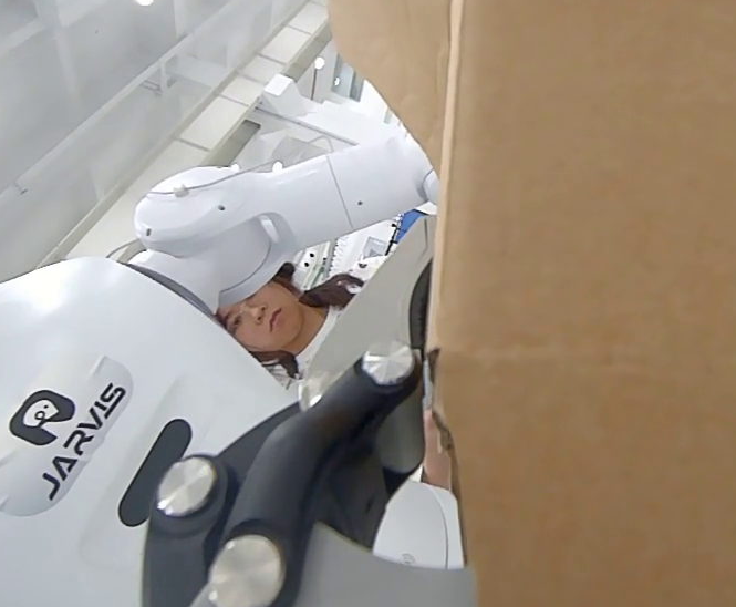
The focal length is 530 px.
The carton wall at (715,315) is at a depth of 61 mm.
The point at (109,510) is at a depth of 373 mm.
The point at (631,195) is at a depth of 69 mm.
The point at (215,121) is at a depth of 5817 mm.
